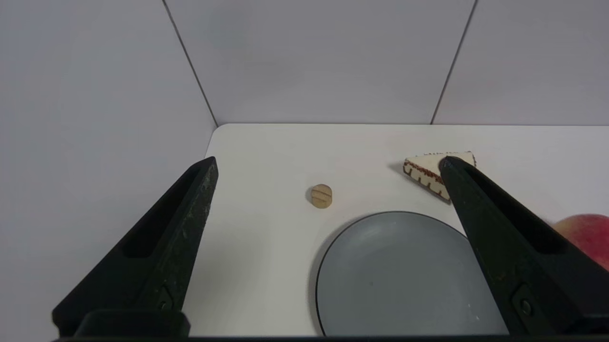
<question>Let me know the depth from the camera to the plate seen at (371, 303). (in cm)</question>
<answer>37.8</answer>
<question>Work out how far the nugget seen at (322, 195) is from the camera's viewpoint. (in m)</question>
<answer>0.463</answer>
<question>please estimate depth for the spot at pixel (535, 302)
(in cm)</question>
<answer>7.1</answer>
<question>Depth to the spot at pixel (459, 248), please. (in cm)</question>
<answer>40.0</answer>
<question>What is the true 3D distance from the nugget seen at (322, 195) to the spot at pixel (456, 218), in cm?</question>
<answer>19.5</answer>
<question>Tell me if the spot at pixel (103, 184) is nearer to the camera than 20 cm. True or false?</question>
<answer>False.</answer>
